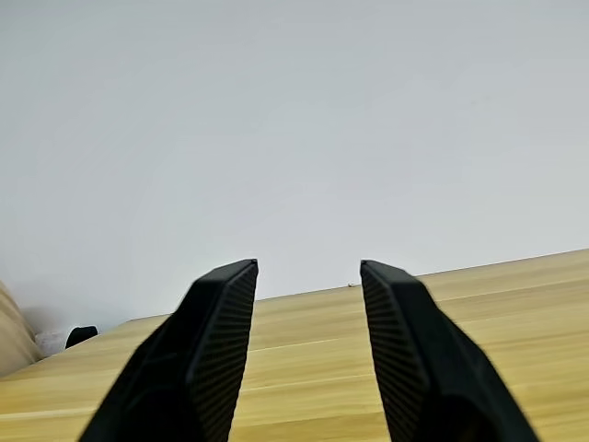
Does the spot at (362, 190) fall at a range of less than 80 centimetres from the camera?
yes
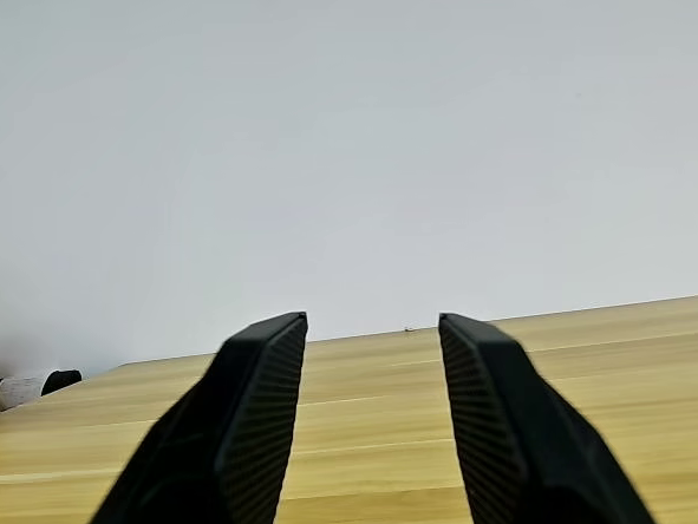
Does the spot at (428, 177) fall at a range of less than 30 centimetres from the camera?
no
